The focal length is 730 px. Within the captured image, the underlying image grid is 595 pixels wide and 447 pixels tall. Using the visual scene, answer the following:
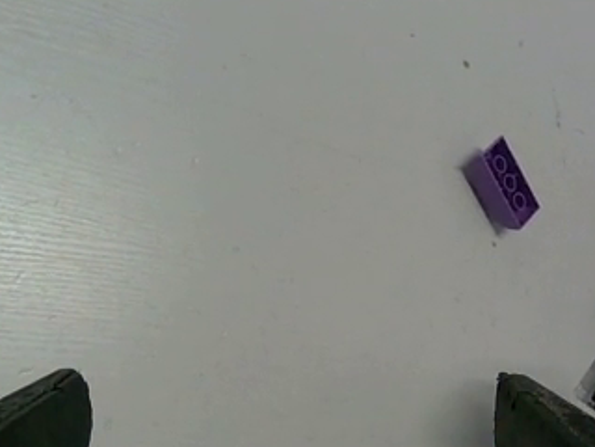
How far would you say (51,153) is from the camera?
1.240 feet

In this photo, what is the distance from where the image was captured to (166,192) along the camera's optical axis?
40.9cm

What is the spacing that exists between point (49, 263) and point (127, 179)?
0.206 feet

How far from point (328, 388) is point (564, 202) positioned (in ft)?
0.95

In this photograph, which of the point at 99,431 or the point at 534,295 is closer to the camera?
the point at 99,431

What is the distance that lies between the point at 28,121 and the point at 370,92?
0.23 m

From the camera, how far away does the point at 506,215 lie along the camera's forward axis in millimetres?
540

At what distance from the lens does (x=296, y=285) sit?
44.5 centimetres

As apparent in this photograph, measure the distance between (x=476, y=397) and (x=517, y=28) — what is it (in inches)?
11.99

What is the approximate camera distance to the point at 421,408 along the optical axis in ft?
1.58

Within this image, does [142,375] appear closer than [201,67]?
Yes

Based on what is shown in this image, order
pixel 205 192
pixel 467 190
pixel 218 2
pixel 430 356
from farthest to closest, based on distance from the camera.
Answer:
pixel 467 190, pixel 430 356, pixel 218 2, pixel 205 192

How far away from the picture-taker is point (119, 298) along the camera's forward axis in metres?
0.38

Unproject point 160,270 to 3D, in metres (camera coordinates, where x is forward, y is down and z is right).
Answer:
(0.398, 0.026, -0.074)

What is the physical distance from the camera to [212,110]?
1.430ft

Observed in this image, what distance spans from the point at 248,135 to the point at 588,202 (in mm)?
337

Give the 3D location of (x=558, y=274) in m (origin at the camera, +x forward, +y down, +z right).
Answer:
(0.590, 0.042, 0.214)

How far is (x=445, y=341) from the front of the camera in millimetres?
506

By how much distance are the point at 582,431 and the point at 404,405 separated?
15.03 inches

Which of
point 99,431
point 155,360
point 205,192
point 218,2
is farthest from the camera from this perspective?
point 218,2

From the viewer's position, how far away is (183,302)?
0.40m

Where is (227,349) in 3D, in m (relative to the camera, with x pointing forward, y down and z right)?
(0.411, 0.071, -0.039)

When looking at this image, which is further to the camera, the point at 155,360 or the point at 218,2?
the point at 218,2
